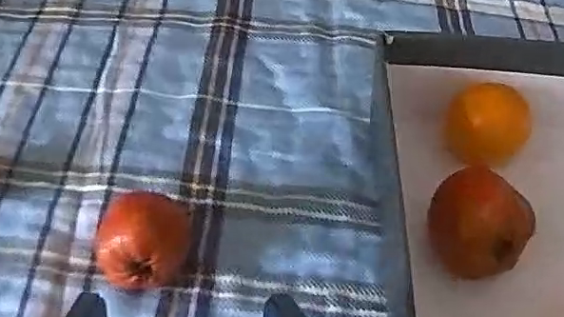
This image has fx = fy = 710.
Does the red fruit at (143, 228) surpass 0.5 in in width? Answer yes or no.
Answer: yes
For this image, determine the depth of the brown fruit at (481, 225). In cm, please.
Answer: 20.7 cm.
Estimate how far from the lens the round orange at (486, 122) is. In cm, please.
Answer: Somewhere near 24.3 cm.
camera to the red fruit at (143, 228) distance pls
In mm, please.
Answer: 220 mm, roughly.
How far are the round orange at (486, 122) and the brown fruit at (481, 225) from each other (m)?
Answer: 0.052 m or so.
